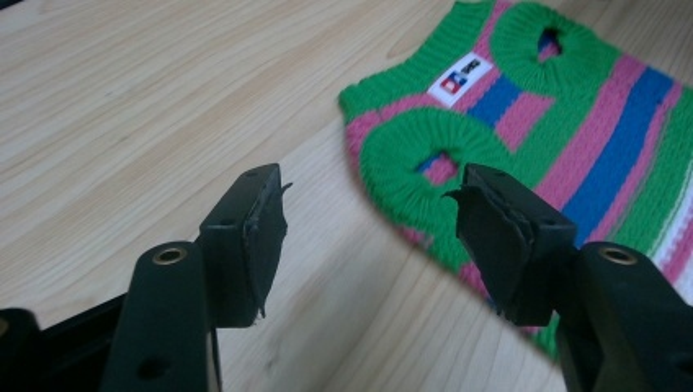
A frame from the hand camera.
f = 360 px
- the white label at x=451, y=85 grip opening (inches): 0.5
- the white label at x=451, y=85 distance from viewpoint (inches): 6.9
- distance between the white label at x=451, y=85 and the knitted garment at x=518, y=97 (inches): 1.3
